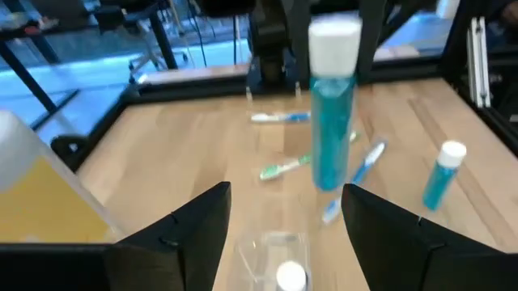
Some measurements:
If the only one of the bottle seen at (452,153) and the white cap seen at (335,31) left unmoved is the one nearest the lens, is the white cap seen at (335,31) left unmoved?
yes
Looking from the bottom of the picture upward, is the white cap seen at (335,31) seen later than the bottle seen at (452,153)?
yes
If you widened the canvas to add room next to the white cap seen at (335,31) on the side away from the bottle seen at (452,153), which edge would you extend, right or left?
left
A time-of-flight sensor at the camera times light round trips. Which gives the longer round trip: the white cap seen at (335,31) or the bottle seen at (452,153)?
the bottle
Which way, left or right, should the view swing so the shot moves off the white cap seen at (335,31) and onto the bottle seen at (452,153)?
right
